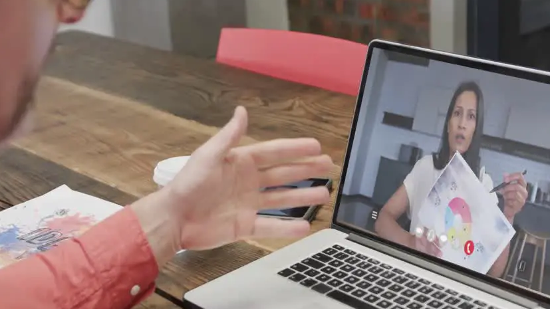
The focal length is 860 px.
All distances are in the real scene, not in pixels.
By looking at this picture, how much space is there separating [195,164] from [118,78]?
941 mm

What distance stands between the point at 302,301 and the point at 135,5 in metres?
3.10

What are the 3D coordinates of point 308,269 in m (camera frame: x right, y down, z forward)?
(0.04, 0.14, 1.08)

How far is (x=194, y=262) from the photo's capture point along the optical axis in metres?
1.15

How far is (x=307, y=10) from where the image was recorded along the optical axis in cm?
387

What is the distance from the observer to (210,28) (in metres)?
3.94

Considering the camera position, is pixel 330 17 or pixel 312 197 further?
pixel 330 17

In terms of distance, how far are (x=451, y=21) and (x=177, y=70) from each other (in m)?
1.59

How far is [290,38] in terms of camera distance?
6.40ft

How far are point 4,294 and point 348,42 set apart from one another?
1296mm

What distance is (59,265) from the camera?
1.04 metres

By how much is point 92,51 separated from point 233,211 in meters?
1.19

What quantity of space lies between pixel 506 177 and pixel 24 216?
28.3 inches

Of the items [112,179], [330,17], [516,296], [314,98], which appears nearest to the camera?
[516,296]

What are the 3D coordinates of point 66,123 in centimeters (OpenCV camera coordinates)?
(-41, -6, 172)

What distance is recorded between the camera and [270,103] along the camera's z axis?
5.67ft

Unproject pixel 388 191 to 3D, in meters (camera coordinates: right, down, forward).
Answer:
(0.15, 0.05, 1.11)

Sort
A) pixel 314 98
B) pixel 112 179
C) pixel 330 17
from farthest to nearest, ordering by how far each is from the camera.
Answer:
pixel 330 17 → pixel 314 98 → pixel 112 179

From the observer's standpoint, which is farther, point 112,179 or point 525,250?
point 112,179

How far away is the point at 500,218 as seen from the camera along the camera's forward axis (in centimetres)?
99

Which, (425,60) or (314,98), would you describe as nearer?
(425,60)

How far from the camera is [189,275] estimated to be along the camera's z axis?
111 cm

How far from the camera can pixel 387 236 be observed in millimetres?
1097
